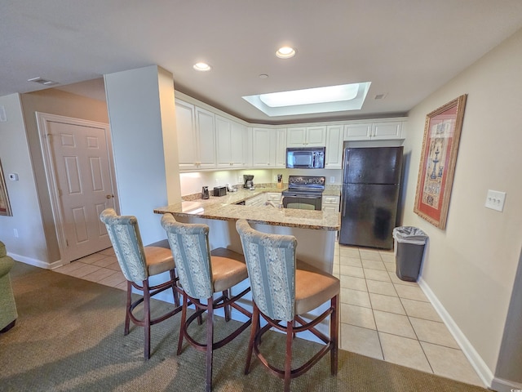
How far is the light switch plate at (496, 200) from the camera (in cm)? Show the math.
Endpoints: (497, 190), (493, 210)
Actual size ≈ 13.6 cm
Size in the image = √((497 - 493)² + (210 - 190)²) = 20 px
Focal length ≈ 210 px
Depth = focal length · actual size / size in the image = 210 · 13.6 / 20 = 142.8 cm
